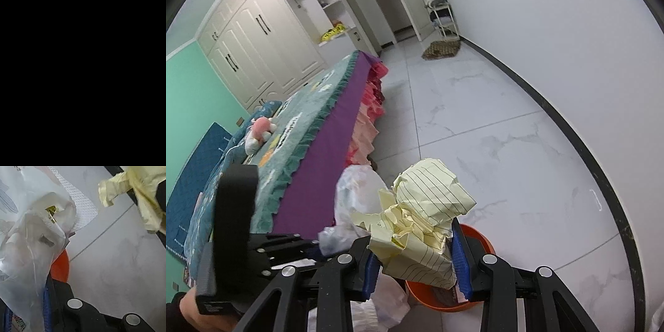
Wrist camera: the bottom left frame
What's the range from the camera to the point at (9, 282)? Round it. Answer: 8cm
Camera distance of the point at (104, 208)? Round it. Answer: 86cm
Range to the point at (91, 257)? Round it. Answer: 77cm
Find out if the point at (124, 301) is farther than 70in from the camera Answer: no
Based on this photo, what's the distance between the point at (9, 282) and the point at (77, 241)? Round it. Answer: 69cm
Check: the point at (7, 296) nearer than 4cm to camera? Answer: no
